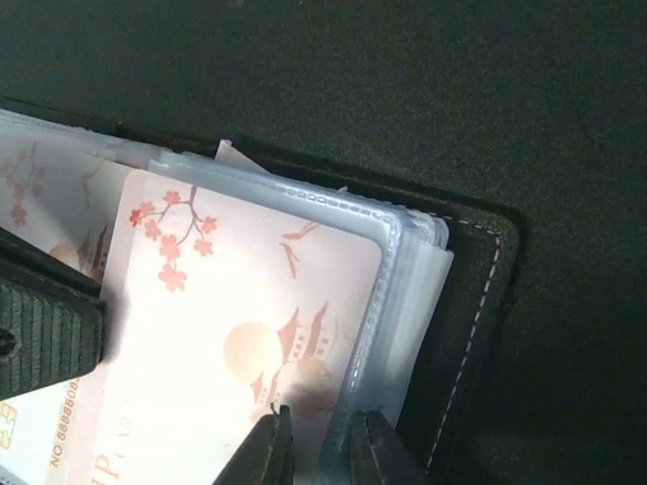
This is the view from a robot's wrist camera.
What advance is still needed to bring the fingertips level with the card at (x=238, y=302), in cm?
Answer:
1.5 centimeters
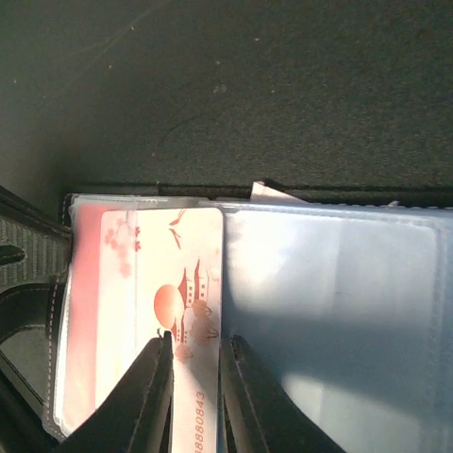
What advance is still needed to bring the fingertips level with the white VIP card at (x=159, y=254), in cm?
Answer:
2.5 centimeters
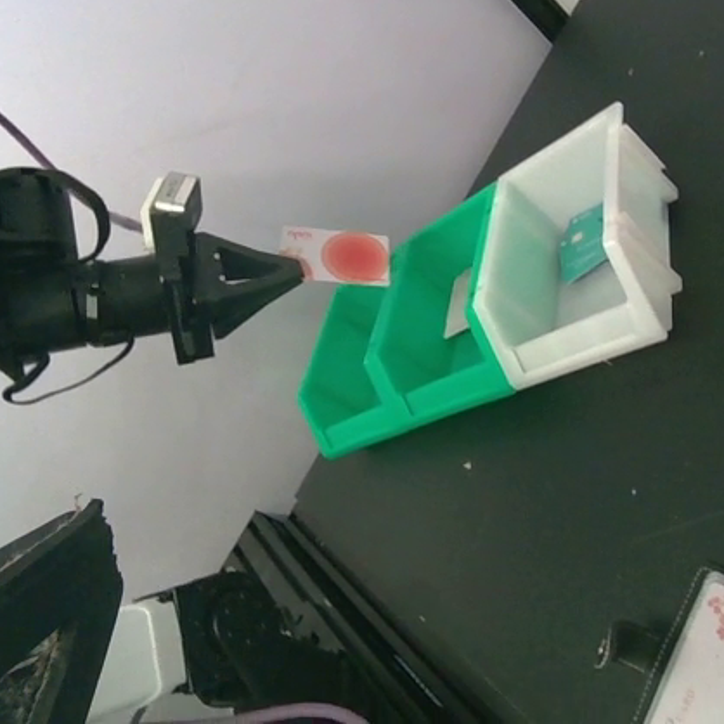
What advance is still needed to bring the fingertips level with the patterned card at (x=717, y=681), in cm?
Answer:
12.4 centimeters
